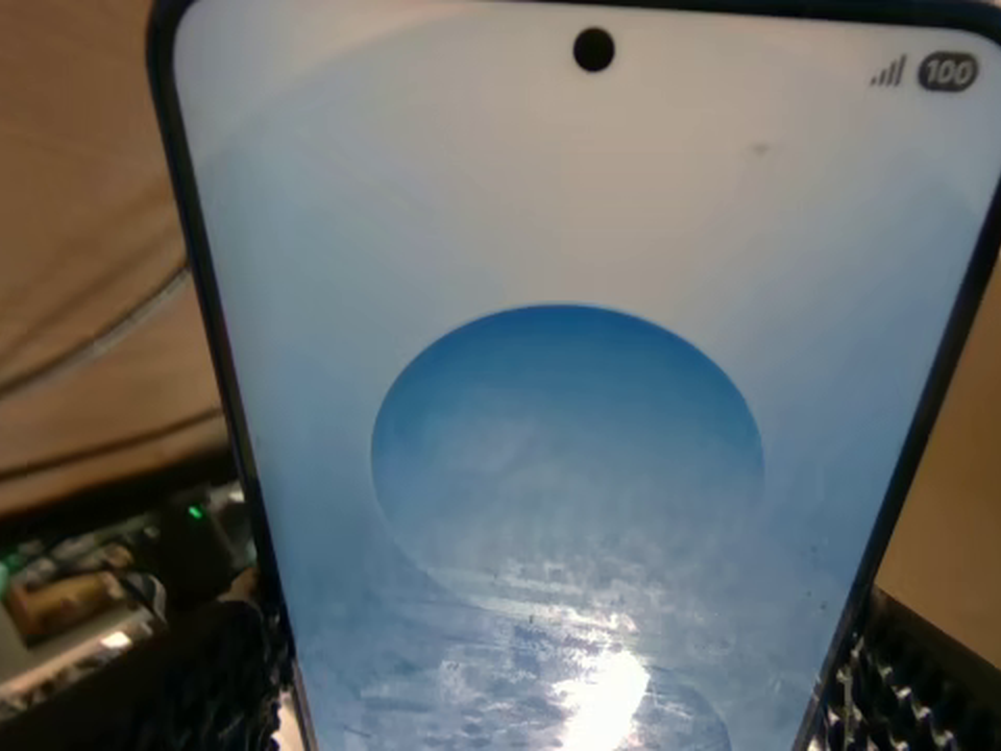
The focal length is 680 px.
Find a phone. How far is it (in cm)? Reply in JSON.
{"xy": [595, 232], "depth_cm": 6.3}
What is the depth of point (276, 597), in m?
0.087
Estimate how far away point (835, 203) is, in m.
0.061
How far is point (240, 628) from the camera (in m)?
0.080
